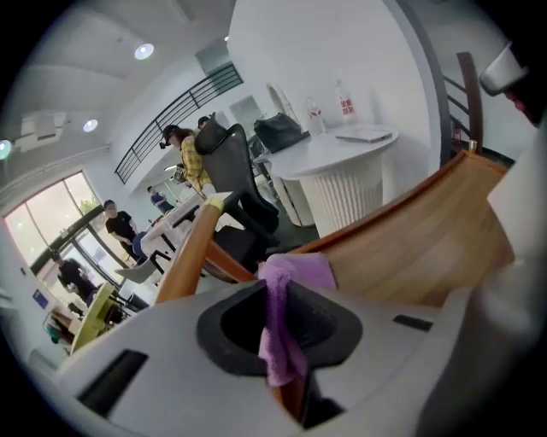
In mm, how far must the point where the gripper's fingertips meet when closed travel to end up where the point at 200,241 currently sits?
87

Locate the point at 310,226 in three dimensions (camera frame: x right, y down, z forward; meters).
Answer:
(0.326, 0.077, 1.171)

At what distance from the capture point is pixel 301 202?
3.436 feet

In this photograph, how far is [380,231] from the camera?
0.532 ft

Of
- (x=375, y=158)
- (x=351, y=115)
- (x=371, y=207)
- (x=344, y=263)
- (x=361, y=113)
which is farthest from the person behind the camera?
(x=361, y=113)

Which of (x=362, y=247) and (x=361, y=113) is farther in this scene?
(x=361, y=113)

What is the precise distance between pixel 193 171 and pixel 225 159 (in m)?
0.47

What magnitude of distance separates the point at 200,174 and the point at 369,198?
1199 mm

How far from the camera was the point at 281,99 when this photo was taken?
3.895ft

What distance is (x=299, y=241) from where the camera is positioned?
1090 millimetres

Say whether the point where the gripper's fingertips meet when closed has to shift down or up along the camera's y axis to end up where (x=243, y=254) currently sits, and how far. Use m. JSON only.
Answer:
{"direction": "down", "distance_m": 0.124}

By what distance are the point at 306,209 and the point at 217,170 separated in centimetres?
75.0

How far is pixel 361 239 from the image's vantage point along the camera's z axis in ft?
0.56

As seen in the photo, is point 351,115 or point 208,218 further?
point 351,115

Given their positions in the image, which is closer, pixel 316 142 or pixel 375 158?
pixel 375 158

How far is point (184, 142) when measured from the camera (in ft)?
2.74

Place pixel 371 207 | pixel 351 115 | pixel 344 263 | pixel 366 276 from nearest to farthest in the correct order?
pixel 366 276 → pixel 344 263 → pixel 371 207 → pixel 351 115

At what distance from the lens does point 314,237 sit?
105.6cm

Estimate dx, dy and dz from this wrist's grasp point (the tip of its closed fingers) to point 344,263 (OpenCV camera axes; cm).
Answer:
(8.7, 0.8, 4.9)

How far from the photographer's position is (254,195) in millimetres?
698

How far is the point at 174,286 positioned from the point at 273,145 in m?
0.82

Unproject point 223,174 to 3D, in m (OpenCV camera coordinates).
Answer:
(-0.335, -0.282, 0.770)

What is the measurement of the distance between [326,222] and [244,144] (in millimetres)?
530

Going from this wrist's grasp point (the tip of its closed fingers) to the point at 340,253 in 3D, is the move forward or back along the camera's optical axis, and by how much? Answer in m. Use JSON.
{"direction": "forward", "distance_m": 0.062}

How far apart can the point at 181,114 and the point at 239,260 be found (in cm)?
471.1

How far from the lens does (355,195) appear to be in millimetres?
305

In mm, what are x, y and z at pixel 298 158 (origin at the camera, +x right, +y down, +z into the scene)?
(68, -177, 355)
